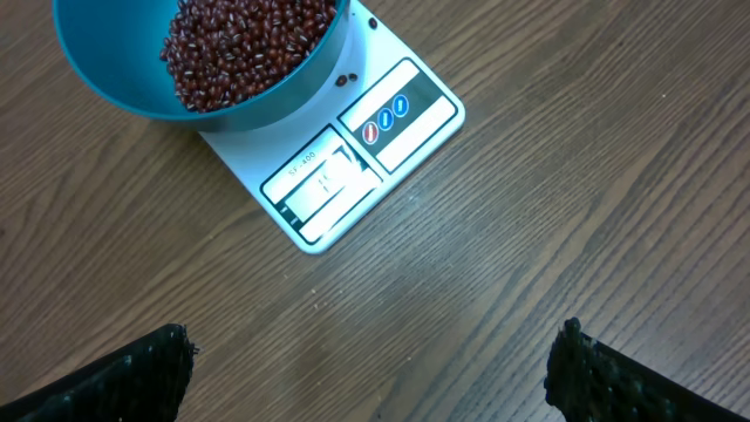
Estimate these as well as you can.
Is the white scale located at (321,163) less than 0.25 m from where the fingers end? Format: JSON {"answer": true}
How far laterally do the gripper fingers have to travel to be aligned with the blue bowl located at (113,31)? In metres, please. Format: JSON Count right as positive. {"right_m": -0.163}
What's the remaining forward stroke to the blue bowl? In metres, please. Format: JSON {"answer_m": 0.188}
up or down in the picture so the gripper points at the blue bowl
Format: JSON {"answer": "up"}
